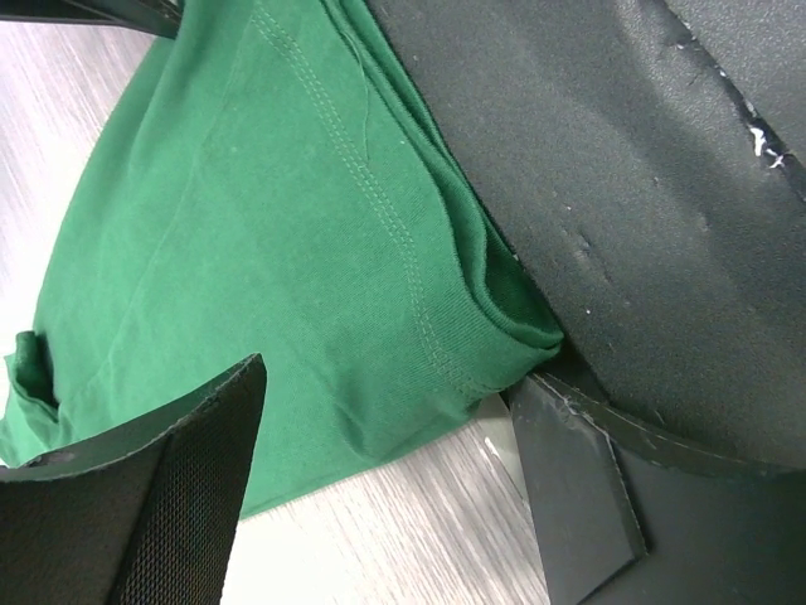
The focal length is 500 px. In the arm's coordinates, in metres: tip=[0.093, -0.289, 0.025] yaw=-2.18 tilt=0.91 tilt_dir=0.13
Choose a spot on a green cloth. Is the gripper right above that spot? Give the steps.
Green cloth: at (275, 204)
Spot straight below the gripper: (402, 362)
Gap right in the image ~ -0.061 m
Gap up in the image ~ 0.046 m
Image right, in the arm's axes = (cos(yaw), sin(yaw)) = (cos(-2.18), sin(-2.18)) = (-0.572, -0.820)
Image up, in the arm's axes = (-sin(yaw), cos(yaw)) = (0.820, -0.572)
Move = gap right * image right + gap up * image up = -0.061 * (-0.572, -0.820) + 0.046 * (0.820, -0.572) = (0.073, 0.024) m
New position = tip + move = (0.093, -0.289) + (0.073, 0.024) = (0.166, -0.265) m
Distance to move = sqrt(0.073**2 + 0.024**2) = 0.077 m
Lined up (within 0.02 m)? 0.077 >= 0.02, so no
